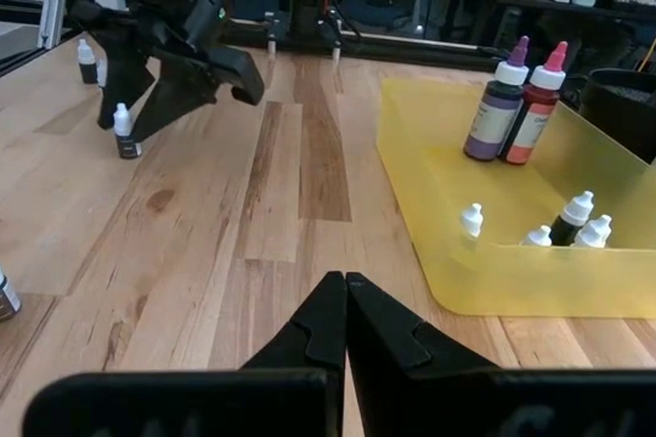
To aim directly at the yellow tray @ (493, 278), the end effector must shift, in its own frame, down.
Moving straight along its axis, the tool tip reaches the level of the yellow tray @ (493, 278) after 10.7cm.
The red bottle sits 37.7cm from the gripper's fingertips.
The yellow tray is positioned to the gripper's right.
